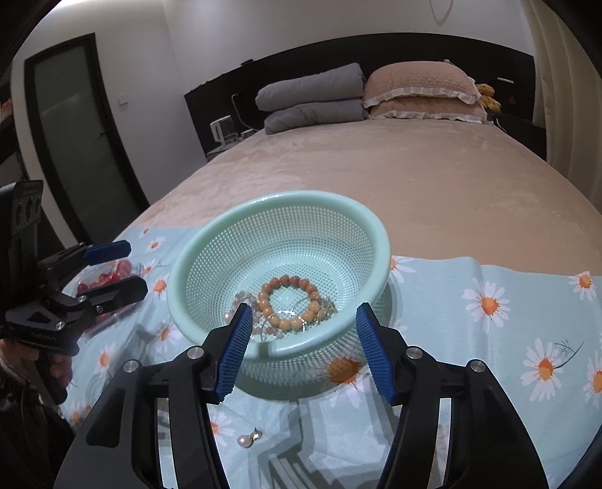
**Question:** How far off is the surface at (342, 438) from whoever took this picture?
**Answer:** 13 centimeters, roughly.

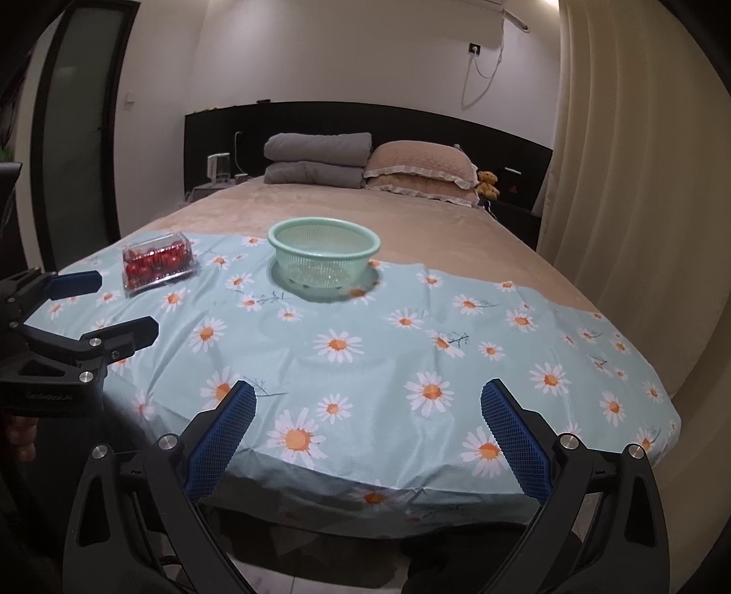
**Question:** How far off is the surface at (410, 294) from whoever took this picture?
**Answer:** 50 centimeters, roughly.

